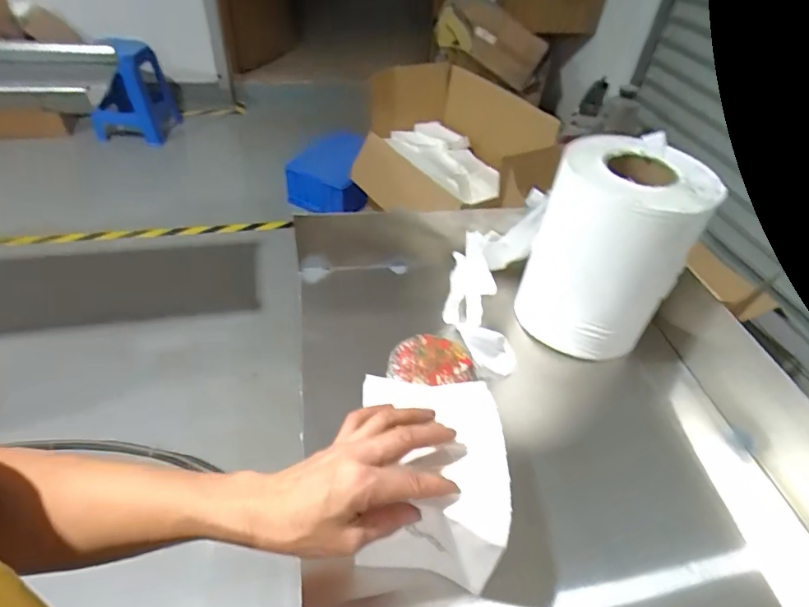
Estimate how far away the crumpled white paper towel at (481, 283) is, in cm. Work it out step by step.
Edges: (533, 188), (496, 375)
True span ≈ 27.0 cm
Span in pixels = √((533 − 496)² + (375 − 188)²) = 191 px
Focal length ≈ 480 px
Depth = focal length × true span ÷ span in pixels = 480 × 27.0 ÷ 191 = 67.9 cm
